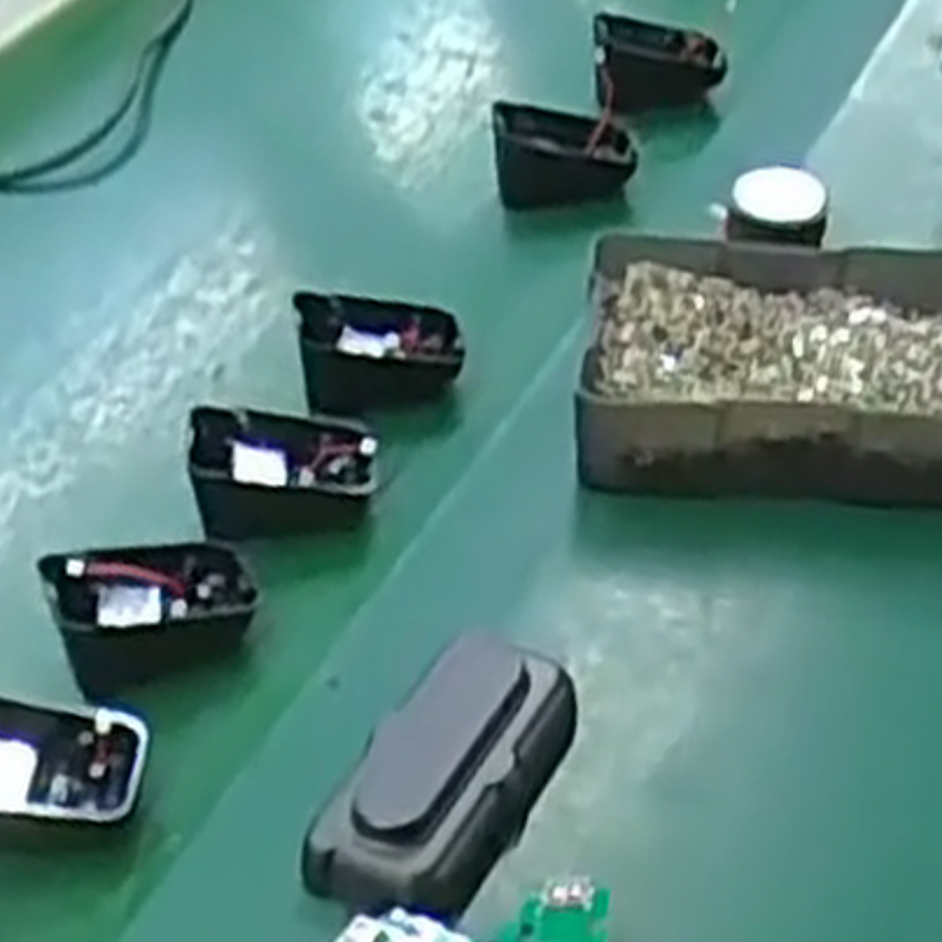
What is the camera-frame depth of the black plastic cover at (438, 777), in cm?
56.5
